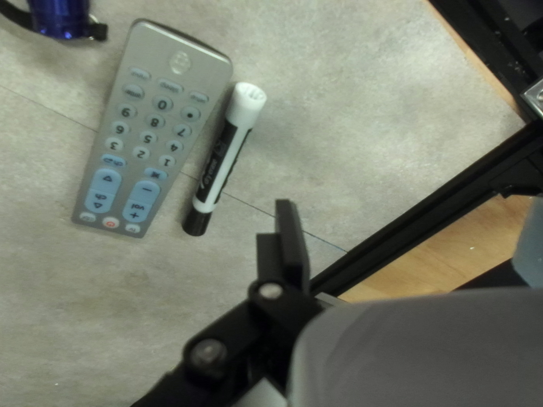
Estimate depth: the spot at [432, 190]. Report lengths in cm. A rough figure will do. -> ~31cm
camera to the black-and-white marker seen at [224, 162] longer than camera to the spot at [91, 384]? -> no
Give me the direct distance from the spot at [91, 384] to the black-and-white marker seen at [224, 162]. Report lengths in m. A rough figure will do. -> ~0.40m
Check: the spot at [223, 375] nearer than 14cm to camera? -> yes
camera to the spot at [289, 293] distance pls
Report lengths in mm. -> ~104mm
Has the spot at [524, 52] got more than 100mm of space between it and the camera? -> yes
